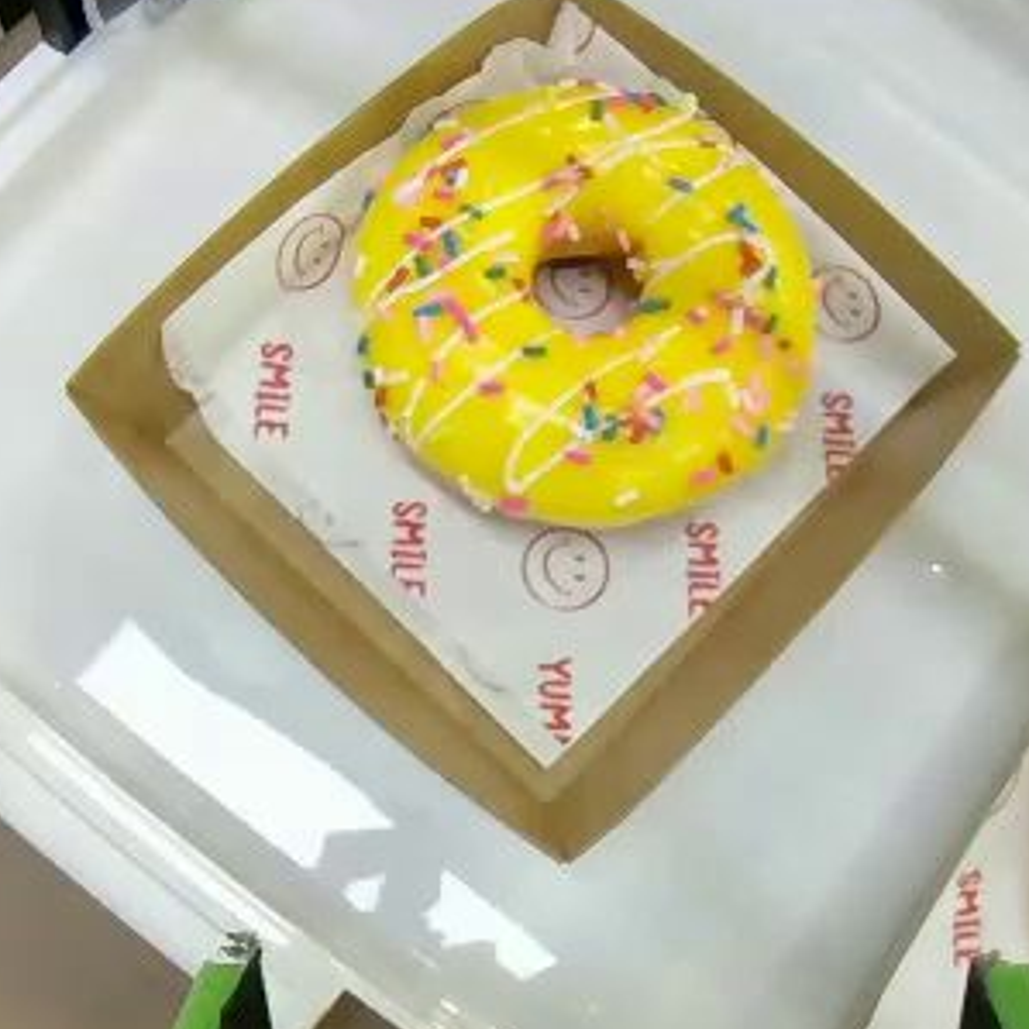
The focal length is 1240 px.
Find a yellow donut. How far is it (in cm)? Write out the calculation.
Position in the image: (555, 421)
Edges: (356, 302), (810, 302)
Apparent size = 810 - 356 = 454 px
Real size ≈ 8.8 cm
Depth = focal length × real size / apparent size = 1240 × 8.8 / 454 = 24.0 cm
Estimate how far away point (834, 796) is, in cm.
24.9
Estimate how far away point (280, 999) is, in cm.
21.1
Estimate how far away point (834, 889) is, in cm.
24.6
